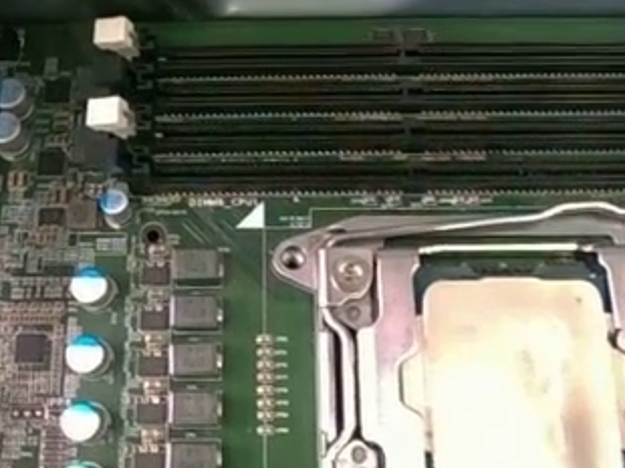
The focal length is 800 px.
<question>Give me the range from the camera to the surface at (x=83, y=35).
A: 0.314 m
B: 0.196 m</question>
<answer>B</answer>
<question>how far the surface at (x=224, y=128) from the surface at (x=49, y=5)
A: 0.080 m
B: 0.055 m
C: 0.038 m
D: 0.116 m</question>
<answer>B</answer>
<question>The surface at (x=434, y=362) closer than 0.094 m to the lens?
A: No
B: Yes</question>
<answer>A</answer>
<question>At what distance from the camera does the surface at (x=224, y=128) appear?
A: 0.034 m
B: 0.060 m
C: 0.187 m
D: 0.106 m</question>
<answer>C</answer>
<question>What distance is the surface at (x=49, y=5) from the camera at?
A: 0.193 m
B: 0.340 m</question>
<answer>A</answer>
